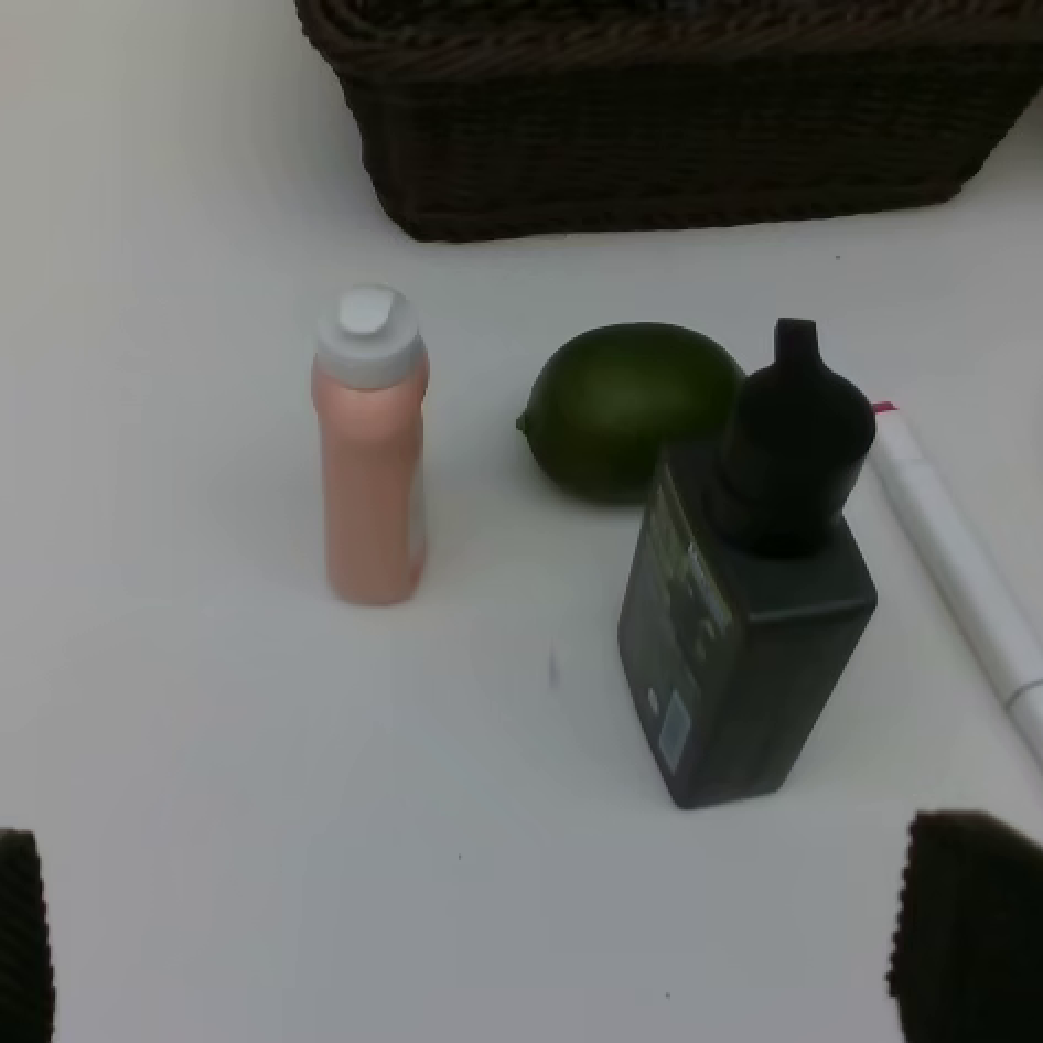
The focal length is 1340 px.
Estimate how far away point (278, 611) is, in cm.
43.6
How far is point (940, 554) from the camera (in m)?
0.442
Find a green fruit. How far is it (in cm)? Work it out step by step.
Position in the image: (631, 386)
Opposite edges: (547, 474), (698, 335)
Size in pixels = √((698 − 547)² + (474 − 335)²) = 205 px
True size ≈ 6.7 cm
Distance = focal length × true size ÷ size in pixels = 1340 × 6.7 ÷ 205 = 43.8 cm
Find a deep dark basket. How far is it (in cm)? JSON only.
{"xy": [514, 115], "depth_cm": 48.1}
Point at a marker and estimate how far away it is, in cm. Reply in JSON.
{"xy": [1019, 667], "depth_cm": 41.2}
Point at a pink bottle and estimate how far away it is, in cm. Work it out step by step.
Position in the image: (371, 358)
Opposite edges: (323, 445), (422, 445)
Size in pixels = 422 − 323 = 99 px
True size ≈ 2.8 cm
Distance = focal length × true size ÷ size in pixels = 1340 × 2.8 ÷ 99 = 37.9 cm
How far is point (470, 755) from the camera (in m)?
0.405
